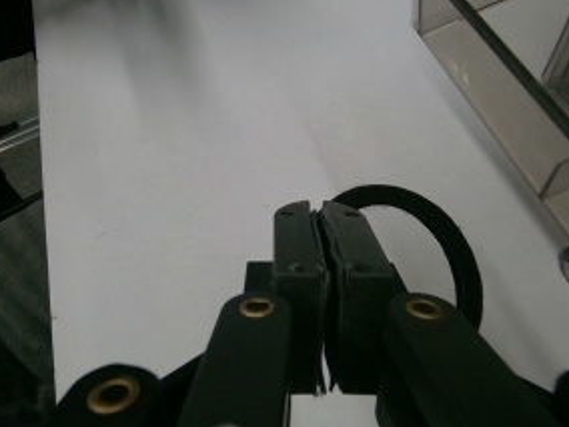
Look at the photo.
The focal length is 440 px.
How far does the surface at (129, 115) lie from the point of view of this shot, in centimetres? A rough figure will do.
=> 27 cm
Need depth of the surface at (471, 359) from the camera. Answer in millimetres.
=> 58 mm
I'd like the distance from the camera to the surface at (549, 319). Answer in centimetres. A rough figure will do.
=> 17 cm
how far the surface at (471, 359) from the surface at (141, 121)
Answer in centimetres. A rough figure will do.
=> 25 cm
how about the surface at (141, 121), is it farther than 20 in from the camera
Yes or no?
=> no
